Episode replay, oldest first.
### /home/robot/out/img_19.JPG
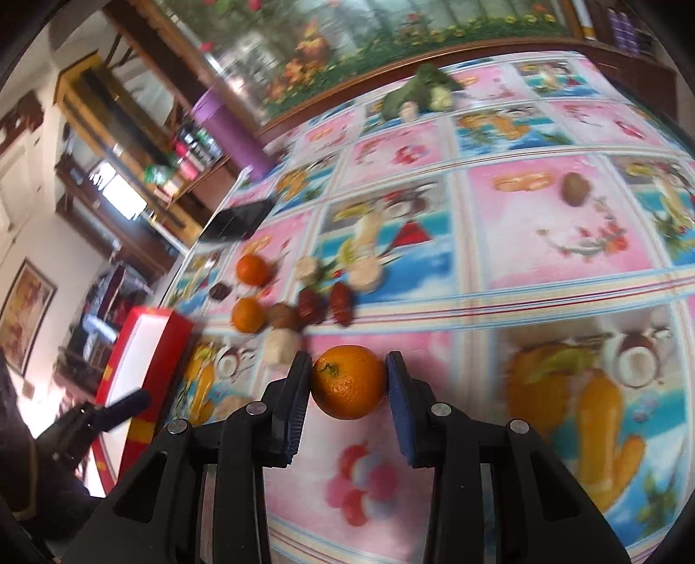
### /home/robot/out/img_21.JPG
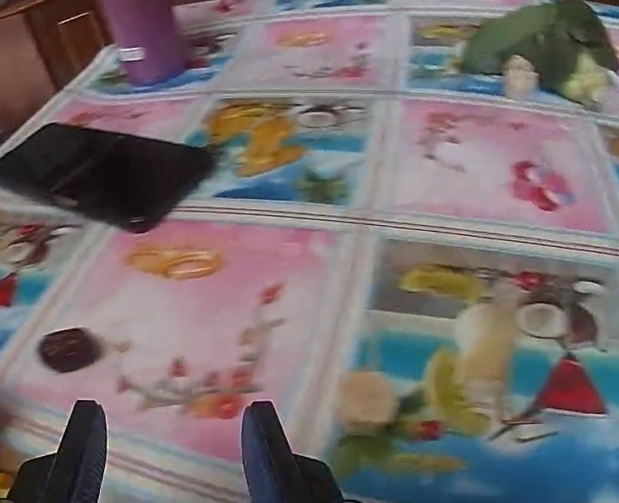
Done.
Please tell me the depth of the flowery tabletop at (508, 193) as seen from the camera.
27.3 cm

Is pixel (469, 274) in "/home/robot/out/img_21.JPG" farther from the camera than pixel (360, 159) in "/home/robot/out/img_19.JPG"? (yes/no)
no

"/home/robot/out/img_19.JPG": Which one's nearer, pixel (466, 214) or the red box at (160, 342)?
pixel (466, 214)

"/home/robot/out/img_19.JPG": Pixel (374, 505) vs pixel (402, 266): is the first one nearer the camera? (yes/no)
yes

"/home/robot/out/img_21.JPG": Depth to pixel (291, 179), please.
30.0 cm

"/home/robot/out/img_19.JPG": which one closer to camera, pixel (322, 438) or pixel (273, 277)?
pixel (322, 438)

